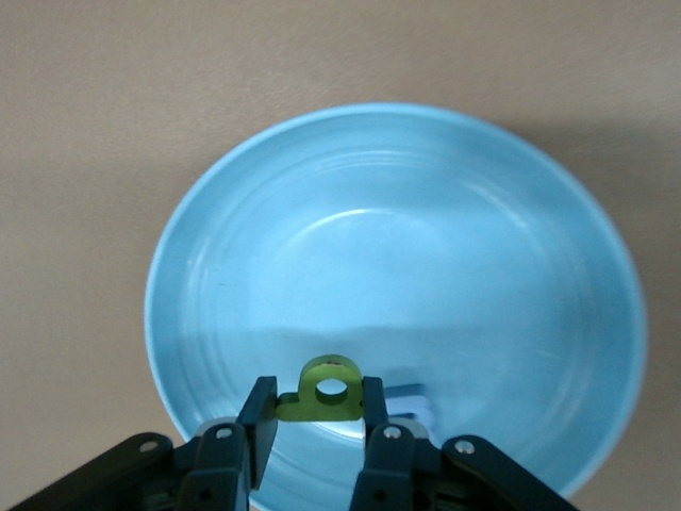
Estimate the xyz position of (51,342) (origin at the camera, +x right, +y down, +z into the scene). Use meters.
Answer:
(-0.157, 0.044, 0.220)

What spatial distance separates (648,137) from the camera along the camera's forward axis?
155mm

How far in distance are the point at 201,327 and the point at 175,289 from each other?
0.91 inches

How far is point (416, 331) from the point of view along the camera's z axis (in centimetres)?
18.5

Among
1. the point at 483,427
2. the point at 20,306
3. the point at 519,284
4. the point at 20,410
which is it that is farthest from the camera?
the point at 20,410

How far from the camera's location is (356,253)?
0.585 ft

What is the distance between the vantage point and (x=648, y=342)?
0.580ft

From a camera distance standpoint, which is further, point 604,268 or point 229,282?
point 229,282

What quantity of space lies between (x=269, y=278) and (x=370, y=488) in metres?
0.115

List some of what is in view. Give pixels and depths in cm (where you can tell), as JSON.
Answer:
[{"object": "small green letter", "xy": [326, 390]}, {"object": "blue plate", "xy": [511, 213], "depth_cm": 16.0}, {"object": "blue letter", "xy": [410, 402], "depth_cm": 18.9}]

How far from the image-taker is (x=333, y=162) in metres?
0.164

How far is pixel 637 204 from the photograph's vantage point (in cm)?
16.2

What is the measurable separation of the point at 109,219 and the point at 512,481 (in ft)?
0.638

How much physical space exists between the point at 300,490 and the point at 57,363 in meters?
0.148

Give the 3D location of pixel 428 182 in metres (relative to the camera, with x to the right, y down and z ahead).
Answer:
(0.033, -0.031, 0.163)

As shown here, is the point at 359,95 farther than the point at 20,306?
No

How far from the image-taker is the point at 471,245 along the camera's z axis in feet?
0.558

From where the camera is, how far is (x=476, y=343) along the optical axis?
0.183 m
